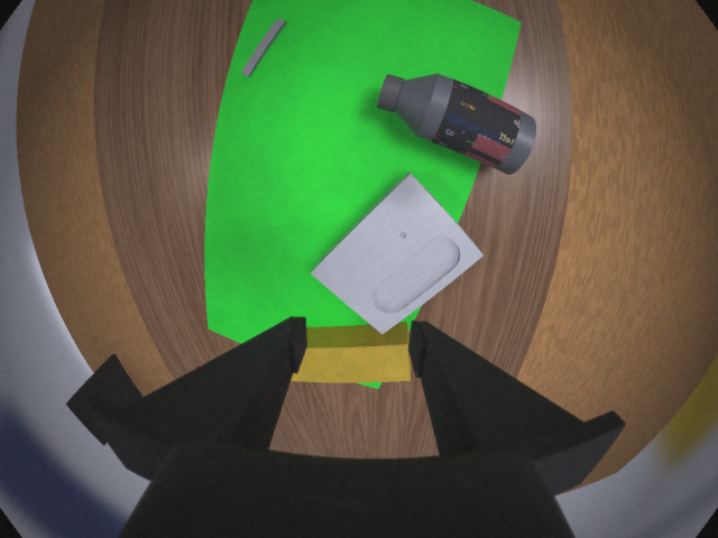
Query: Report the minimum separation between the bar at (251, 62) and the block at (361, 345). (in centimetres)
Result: 29
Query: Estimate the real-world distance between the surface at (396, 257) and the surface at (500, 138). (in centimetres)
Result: 13
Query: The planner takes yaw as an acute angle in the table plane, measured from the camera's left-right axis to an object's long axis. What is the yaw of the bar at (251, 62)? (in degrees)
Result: 55
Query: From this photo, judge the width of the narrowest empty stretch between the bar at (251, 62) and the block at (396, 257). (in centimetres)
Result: 18
